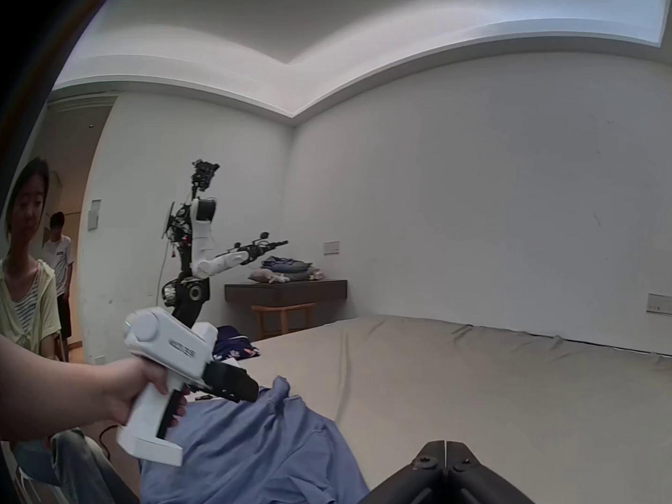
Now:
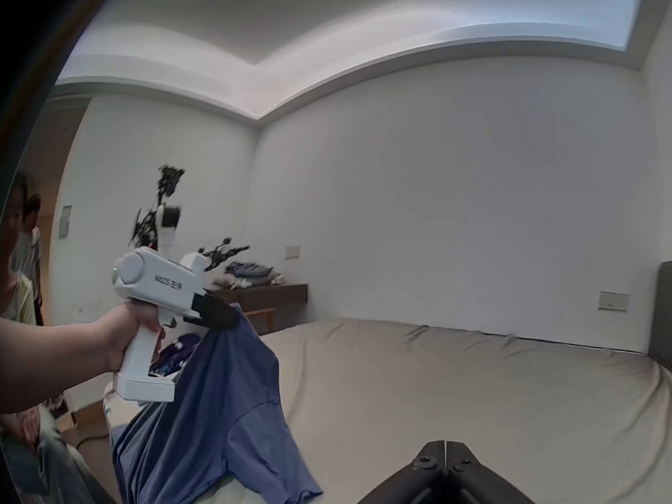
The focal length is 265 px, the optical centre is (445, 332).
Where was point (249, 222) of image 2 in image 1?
[287, 217]
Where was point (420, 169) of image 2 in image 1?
[463, 164]
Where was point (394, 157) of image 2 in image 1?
[436, 153]
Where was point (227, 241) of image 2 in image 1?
[265, 235]
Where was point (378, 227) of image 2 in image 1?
[421, 224]
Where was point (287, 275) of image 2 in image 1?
[326, 271]
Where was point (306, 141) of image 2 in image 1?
[343, 137]
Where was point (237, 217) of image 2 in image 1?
[274, 212]
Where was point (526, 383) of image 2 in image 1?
[581, 387]
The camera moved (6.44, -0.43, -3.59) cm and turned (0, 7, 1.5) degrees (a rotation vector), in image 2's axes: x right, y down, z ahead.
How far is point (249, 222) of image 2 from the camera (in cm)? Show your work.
Match in image 1: (287, 217)
Lens distortion: too large to triangulate
Depth ≈ 186.9 cm
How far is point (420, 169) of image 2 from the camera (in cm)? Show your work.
Match in image 1: (463, 164)
Lens distortion: too large to triangulate
Depth ≈ 137.5 cm
